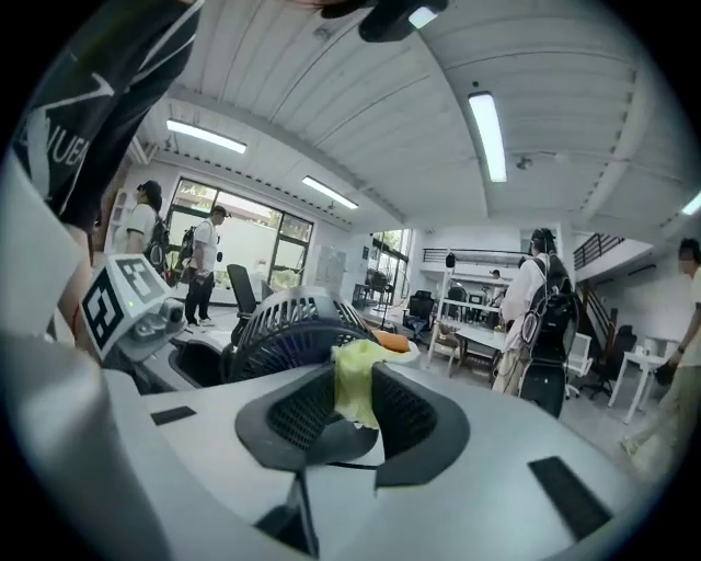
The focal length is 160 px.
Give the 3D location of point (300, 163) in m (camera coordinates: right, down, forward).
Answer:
(-0.945, -2.103, 2.477)

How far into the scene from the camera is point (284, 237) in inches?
166.70

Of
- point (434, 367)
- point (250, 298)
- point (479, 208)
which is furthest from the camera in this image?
point (479, 208)

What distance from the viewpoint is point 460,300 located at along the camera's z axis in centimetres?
249.4

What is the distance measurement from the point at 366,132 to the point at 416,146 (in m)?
0.686

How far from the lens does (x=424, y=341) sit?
3089 millimetres

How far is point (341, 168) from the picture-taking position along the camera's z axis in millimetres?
2496

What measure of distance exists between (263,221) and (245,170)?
133.3 centimetres

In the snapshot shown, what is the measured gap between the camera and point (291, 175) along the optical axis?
2.910 m

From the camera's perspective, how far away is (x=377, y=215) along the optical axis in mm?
4094

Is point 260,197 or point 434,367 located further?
point 260,197

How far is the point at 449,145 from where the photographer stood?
1551 mm

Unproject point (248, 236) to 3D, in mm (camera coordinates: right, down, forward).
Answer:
(-2605, -1143, 3575)

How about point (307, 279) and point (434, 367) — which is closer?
point (434, 367)

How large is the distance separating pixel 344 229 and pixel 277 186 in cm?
241.2

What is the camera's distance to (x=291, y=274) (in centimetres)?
456.5

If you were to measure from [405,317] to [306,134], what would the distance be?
137.92 inches

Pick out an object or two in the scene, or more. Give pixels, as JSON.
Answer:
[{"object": "bunched yellow cloth", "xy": [357, 384]}]
